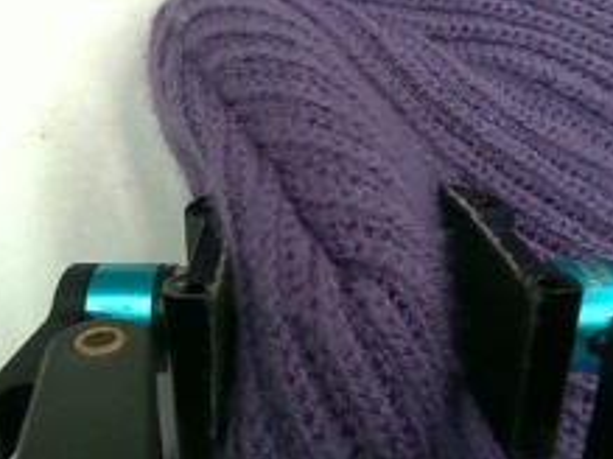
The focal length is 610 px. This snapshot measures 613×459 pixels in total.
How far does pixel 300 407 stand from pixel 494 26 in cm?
7.5

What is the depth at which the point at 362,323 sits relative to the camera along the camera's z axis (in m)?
0.085

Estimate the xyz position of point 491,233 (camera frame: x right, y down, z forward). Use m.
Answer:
(0.025, 0.001, 0.084)

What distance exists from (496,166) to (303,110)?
3.4 centimetres

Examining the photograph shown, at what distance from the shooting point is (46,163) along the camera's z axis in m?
0.124

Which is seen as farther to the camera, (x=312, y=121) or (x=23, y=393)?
(x=312, y=121)

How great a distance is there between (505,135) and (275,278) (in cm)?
4.7

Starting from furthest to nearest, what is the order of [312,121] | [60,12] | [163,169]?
1. [60,12]
2. [163,169]
3. [312,121]

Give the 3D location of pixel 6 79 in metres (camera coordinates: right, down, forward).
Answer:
(-0.066, -0.033, 0.130)

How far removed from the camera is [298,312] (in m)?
0.085

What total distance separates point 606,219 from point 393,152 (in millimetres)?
37

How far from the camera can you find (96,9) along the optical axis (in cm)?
14.1

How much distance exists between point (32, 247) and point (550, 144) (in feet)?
0.321

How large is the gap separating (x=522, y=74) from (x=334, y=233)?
0.049 m

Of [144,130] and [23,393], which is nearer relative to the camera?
[23,393]

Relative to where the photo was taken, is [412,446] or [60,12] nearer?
[412,446]

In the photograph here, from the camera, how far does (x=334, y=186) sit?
0.091 metres

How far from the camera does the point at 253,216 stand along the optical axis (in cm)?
9.1

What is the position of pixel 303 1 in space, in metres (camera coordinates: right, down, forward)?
(-0.001, -0.042, 0.110)

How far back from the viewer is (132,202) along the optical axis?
4.40 inches

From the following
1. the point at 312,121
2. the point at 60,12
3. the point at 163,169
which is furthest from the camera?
the point at 60,12

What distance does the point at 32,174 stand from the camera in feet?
0.404

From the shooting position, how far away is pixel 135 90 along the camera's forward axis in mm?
135
